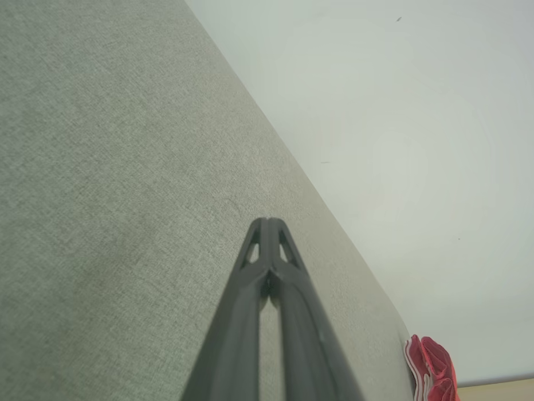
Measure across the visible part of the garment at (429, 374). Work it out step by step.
Real size ≈ 6.8 cm
Edge pixels: (414, 378), (454, 370)
Apparent size = √((454 − 414)² + (378 − 370)²) = 41 px
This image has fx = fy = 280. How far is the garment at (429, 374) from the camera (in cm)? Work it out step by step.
Distance from the camera = focal length × real size ÷ apparent size = 280 × 6.8 ÷ 41 = 46.4 cm
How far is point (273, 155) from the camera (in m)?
0.379
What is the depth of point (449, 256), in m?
0.760
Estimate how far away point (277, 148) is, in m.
0.406
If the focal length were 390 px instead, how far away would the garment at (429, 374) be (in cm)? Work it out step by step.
Distance from the camera = focal length × real size ÷ apparent size = 390 × 6.8 ÷ 41 = 64.7 cm
